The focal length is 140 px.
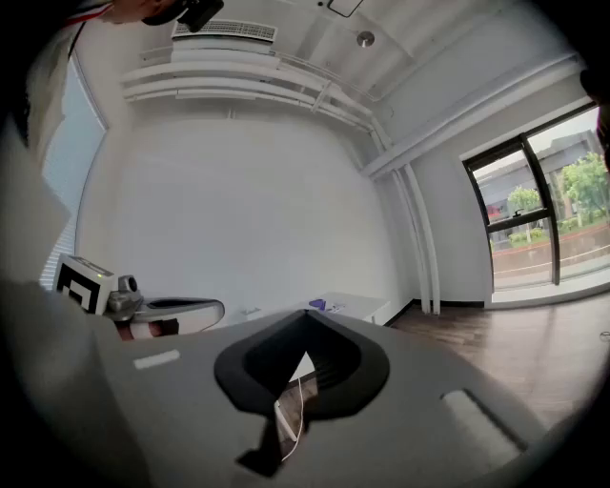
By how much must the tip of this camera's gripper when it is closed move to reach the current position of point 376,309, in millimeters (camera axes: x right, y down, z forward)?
(359, 300, 564)

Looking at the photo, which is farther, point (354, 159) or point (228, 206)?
point (354, 159)

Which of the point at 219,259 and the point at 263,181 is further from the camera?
the point at 263,181

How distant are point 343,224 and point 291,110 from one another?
166.1 cm

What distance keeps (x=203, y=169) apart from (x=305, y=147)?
106.7 centimetres

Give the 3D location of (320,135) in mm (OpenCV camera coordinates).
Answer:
(154, -1364, 1597)

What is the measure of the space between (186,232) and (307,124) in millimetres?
1820

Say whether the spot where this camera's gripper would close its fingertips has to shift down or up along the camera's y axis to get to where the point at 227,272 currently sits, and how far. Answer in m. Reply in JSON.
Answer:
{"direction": "down", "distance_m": 0.155}

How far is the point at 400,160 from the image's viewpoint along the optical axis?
1415 millimetres

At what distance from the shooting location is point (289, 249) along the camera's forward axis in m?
1.13

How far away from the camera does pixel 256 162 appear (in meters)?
1.15

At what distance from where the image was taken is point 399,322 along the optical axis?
57.51 inches

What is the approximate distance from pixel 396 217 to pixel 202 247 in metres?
2.28

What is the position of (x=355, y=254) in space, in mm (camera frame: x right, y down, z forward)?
(476, 135, 1432)

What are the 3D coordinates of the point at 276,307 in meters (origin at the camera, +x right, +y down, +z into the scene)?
(-0.237, 0.489, 1.001)

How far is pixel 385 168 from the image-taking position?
5.240 feet

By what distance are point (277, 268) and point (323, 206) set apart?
2.404ft

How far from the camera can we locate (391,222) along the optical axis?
1.87m

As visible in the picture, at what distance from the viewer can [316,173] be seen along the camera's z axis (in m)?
1.42

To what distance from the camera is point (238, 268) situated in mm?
939

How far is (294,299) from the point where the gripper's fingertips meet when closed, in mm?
1050

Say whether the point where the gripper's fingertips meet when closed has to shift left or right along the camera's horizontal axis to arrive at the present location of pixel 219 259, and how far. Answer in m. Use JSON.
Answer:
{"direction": "left", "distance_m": 0.604}

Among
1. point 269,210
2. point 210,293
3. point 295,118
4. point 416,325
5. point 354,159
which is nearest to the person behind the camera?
point 210,293

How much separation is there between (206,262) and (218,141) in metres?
1.07

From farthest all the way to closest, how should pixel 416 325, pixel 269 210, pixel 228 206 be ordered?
1. pixel 416 325
2. pixel 269 210
3. pixel 228 206

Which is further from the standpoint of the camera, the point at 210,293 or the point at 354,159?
the point at 354,159

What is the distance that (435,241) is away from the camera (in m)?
1.41
